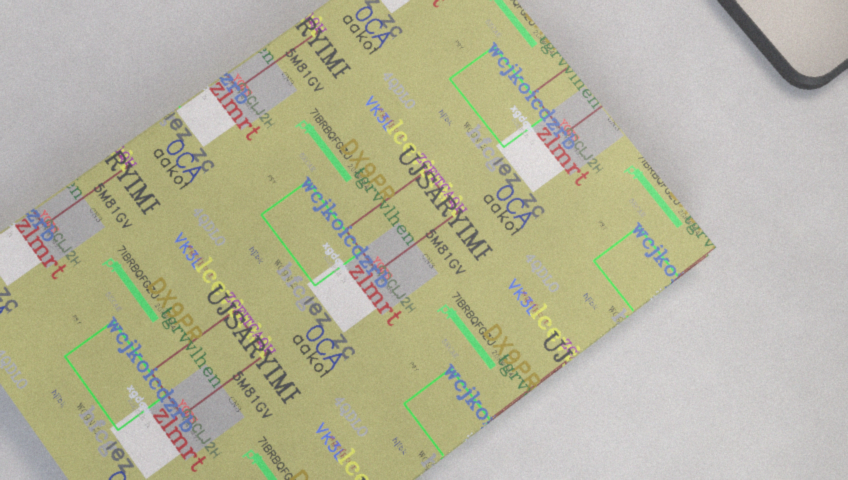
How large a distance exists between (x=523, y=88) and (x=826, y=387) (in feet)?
0.417

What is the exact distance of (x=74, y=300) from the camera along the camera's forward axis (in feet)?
1.545

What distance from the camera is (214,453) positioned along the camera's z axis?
462 mm

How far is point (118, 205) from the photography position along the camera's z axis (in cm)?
47.7

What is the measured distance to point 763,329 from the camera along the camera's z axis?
48.6cm

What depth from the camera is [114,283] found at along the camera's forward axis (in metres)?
0.472

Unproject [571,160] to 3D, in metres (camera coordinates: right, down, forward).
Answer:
(0.044, -0.024, 0.483)

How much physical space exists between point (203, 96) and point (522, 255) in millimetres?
106

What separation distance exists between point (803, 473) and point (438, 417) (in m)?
0.110

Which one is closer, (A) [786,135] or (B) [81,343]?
(B) [81,343]

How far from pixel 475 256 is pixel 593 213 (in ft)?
0.123

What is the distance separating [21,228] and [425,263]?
119 millimetres

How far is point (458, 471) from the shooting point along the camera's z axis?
47.5 centimetres

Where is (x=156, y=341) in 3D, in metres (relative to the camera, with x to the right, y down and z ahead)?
(-0.077, 0.029, 0.469)

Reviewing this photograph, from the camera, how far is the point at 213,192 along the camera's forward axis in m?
0.478

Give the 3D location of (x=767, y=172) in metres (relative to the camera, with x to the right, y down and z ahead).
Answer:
(0.105, -0.021, 0.496)

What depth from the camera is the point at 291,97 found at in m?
0.485

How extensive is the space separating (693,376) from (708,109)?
0.083m

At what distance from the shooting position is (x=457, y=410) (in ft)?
1.530
